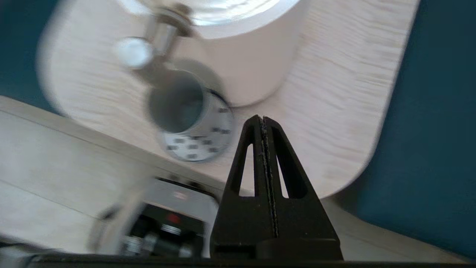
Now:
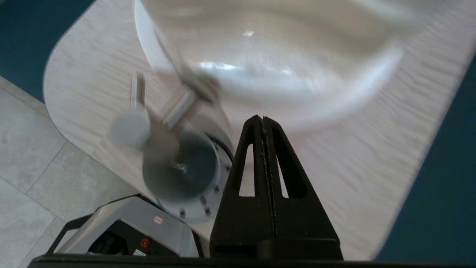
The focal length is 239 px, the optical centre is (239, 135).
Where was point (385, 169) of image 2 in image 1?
[361, 86]
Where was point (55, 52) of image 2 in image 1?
[50, 52]
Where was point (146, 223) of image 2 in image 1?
[170, 201]
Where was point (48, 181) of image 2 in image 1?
[74, 186]
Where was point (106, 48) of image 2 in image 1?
[94, 37]
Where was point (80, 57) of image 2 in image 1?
[74, 51]
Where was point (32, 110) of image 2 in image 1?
[43, 126]
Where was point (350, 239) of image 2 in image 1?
[340, 151]
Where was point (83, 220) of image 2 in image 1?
[113, 210]
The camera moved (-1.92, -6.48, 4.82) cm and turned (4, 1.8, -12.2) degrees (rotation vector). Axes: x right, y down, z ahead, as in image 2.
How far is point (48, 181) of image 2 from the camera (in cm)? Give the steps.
Same point in image 1: (74, 186)
Lens distortion: small
With the camera's turn undone = (74, 186) rotated by (-4, -1.8, 12.2) degrees = (51, 167)
Shift in y = 167 - 181 = -14 px
Pixels from centre = 167 - 135 = 32 px
Depth = (focal length · move down - pixels from centre · move ahead) / shift = (239 · (-6.48) - 32 · 4.82) / (-14) = (-1548.72 - 154.24) / (-14) = -1702.96 / (-14) = 121.6 cm
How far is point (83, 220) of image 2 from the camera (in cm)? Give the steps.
Same point in image 1: (113, 210)
Lens distortion: small
With the camera's turn undone = (113, 210) rotated by (-4, -1.8, 12.2) degrees = (85, 200)
Shift in y = 200 - 220 = -20 px
Pixels from centre = 200 - 135 = 65 px
Depth = (focal length · move down - pixels from centre · move ahead) / shift = (239 · (-6.48) - 65 · 4.82) / (-20) = (-1548.72 - 313.3) / (-20) = -1862.02 / (-20) = 93.1 cm
